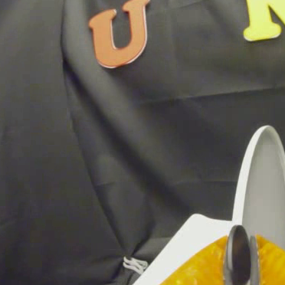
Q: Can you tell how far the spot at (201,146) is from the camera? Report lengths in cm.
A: 98.9 cm
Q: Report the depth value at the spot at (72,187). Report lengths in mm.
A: 1271 mm
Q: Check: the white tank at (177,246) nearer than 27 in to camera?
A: yes
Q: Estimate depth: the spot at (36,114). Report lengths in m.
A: 1.131 m
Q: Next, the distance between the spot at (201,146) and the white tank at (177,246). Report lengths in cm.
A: 60.3 cm
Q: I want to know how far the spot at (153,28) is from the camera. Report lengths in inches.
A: 36.6 in
